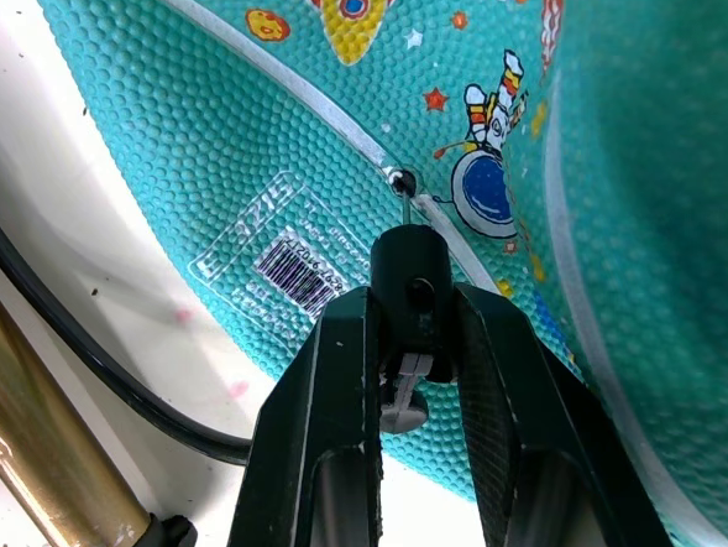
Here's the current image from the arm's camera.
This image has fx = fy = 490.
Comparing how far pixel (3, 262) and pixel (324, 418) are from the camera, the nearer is pixel (324, 418).
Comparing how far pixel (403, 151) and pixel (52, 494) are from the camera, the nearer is pixel (403, 151).
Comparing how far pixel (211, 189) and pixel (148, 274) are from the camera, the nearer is pixel (211, 189).
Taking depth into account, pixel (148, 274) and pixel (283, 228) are 0.09 metres apart.
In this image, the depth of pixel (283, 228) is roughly 0.12 metres.
